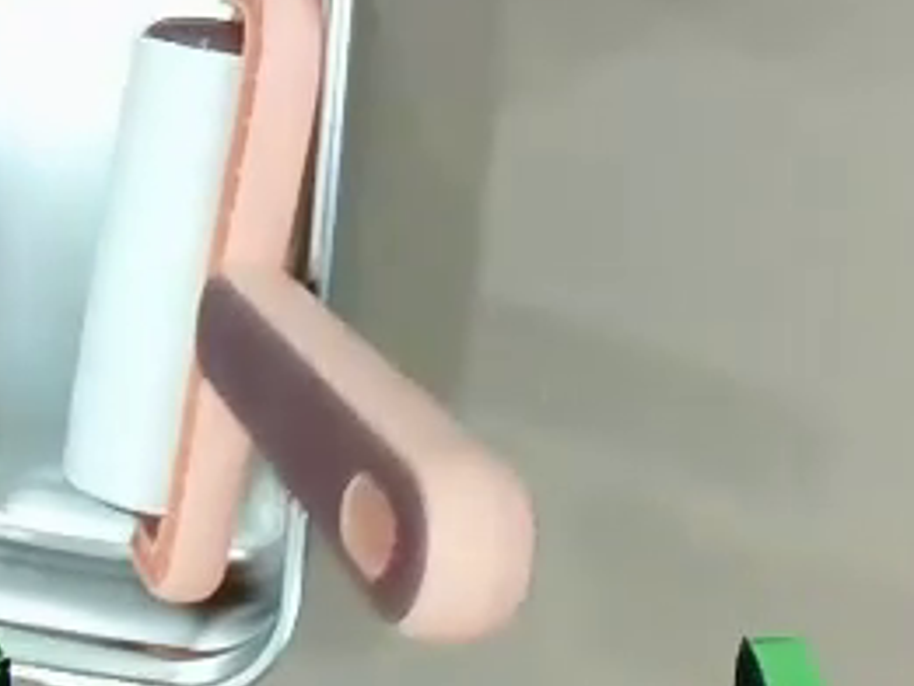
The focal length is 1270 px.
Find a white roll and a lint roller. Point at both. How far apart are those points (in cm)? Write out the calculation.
White roll: at (183, 78), depth: about 24.6 cm
Lint roller: at (215, 358), depth: about 23.2 cm
Difference in the image plane: about 5.6 cm
Depth difference = 24.6 - 23.2 = 1.4 cm
Total distance = sqrt(difference in the image plane^2 + depth difference^2) = sqrt(5.6^2 + 1.4^2) = 5.8 cm
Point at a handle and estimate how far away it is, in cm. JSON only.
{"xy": [411, 498], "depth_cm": 15.2}
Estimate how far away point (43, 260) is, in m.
0.30
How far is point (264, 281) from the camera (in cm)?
22.8
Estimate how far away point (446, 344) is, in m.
0.30
